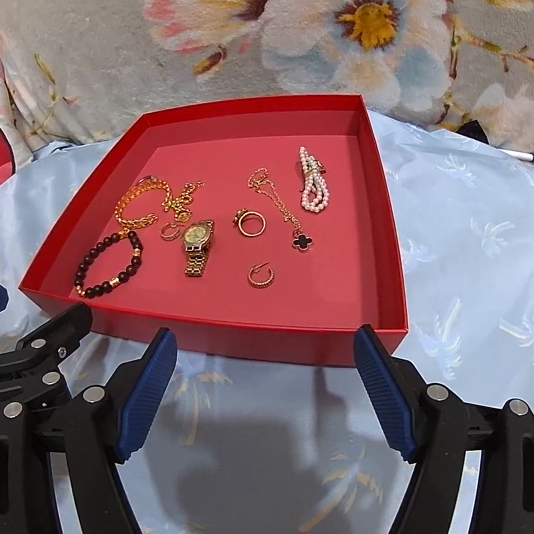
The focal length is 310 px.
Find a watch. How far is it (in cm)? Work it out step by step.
Location: (197, 243)
Endpoints: (189, 276), (200, 221)
Size in pixels = √((200 − 189)² + (276 − 221)²) = 56 px
Actual size ≈ 4.2 cm
Depth = focal length × actual size / size in pixels = 310 × 4.2 / 56 = 23.2 cm
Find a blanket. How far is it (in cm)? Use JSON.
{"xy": [92, 23], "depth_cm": 27.4}
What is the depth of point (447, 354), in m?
0.160
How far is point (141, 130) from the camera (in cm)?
30.5
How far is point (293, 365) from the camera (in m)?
0.167
